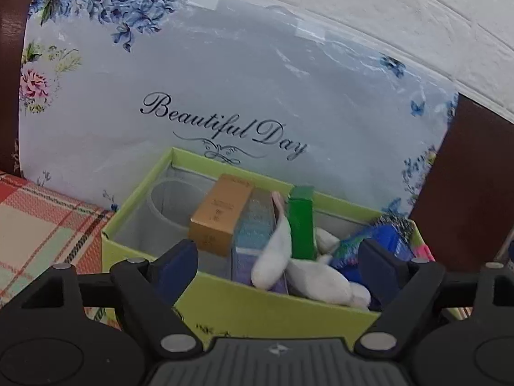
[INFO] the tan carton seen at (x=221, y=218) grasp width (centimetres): 3.1
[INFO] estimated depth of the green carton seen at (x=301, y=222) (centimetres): 26.2
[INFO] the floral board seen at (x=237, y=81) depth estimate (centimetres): 31.9
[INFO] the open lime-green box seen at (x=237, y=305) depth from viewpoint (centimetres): 20.5
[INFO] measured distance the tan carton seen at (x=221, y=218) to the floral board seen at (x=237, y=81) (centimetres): 14.4
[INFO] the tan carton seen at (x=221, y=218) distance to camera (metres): 0.234
